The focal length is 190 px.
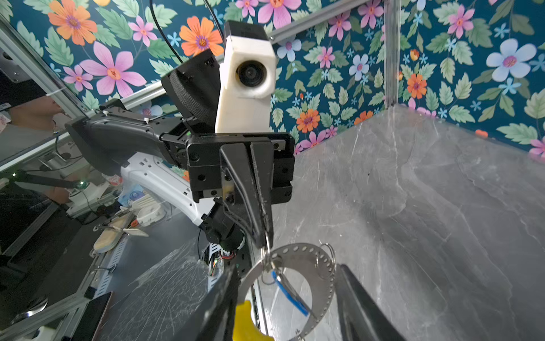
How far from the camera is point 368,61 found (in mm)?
751

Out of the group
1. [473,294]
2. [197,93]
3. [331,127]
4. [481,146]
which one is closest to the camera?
[197,93]

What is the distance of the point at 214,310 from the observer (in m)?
0.066

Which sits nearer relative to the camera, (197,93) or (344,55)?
(197,93)

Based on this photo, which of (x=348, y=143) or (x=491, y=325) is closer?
(x=491, y=325)

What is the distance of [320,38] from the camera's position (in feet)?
2.170

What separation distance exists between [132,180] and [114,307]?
38.4 cm

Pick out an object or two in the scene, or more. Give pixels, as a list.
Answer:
- blue tag (290, 292)
- keyring (306, 266)

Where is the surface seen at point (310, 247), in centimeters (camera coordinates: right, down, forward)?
(1.6, 5.0, 12.2)

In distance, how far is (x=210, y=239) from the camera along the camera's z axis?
46.6cm

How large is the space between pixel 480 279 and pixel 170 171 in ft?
2.073

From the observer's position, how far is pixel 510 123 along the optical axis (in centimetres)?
49.8

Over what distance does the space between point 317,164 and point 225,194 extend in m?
0.543

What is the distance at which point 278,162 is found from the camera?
0.197 m

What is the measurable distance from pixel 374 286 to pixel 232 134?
1.268 feet

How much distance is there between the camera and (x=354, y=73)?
759 millimetres

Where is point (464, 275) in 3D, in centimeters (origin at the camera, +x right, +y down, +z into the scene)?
(31.7, 18.7, 34.1)

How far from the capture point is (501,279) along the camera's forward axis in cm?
32.1
